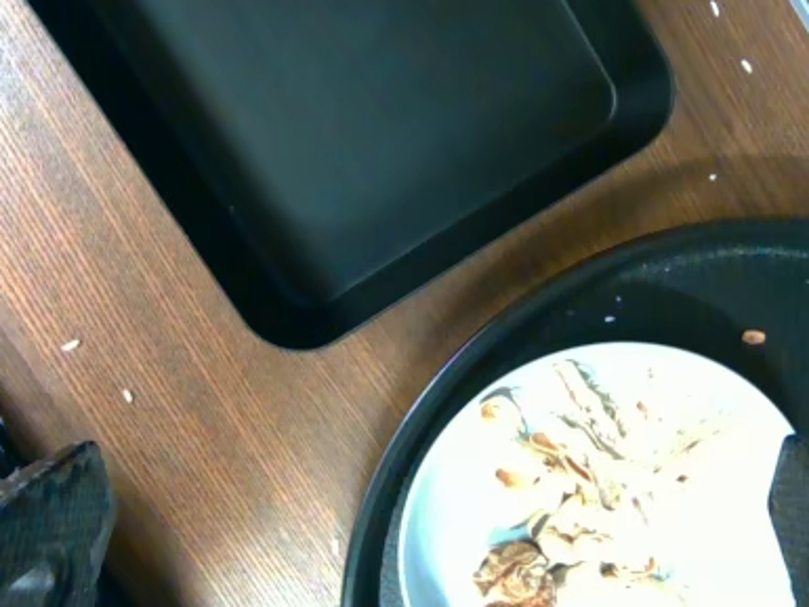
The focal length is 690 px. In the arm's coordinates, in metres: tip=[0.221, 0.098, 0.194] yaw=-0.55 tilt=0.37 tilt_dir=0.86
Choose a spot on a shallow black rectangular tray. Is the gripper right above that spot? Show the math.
Shallow black rectangular tray: pixel (345, 24)
Where the gripper would land: (418, 275)
Gap right in the picture ≈ -0.030 m
Gap up in the picture ≈ 0.105 m
Picture right, in the arm's axes = (cos(yaw), sin(yaw)) = (cos(-0.55), sin(-0.55)) = (0.853, -0.523)
Picture up, in the arm's axes = (-sin(yaw), cos(yaw)) = (0.523, 0.853)
Move = gap right × picture right + gap up × picture up = -0.030 × (0.853, -0.523) + 0.105 × (0.523, 0.853) = (0.029, 0.105) m
New position = tip + move = (0.221, 0.098) + (0.029, 0.105) = (0.250, 0.203) m
Length of the move = √(0.029² + 0.105²) = 0.109 m
Lined up (within 0.02 m)? 0.109 ≥ 0.02, so no
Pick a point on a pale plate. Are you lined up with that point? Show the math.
Pale plate: pixel (719, 549)
Where the gripper would land: (418, 275)
Gap right in the picture ≈ 0.140 m
Gap up in the picture ≈ -0.130 m
Picture right, in the arm's axes = (cos(yaw), sin(yaw)) = (cos(-0.55), sin(-0.55)) = (0.853, -0.523)
Picture up, in the arm's axes = (-sin(yaw), cos(yaw)) = (0.523, 0.853)
Move = gap right × picture right + gap up × picture up = 0.140 × (0.853, -0.523) + (-0.130) × (0.523, 0.853) = (0.051, -0.184) m
New position = tip + move = (0.221, 0.098) + (0.051, -0.184) = (0.272, -0.086) m
Length of the move = √(0.051² + (-0.184)²) = 0.191 m
Lined up (within 0.02 m)? 0.191 ≥ 0.02, so no
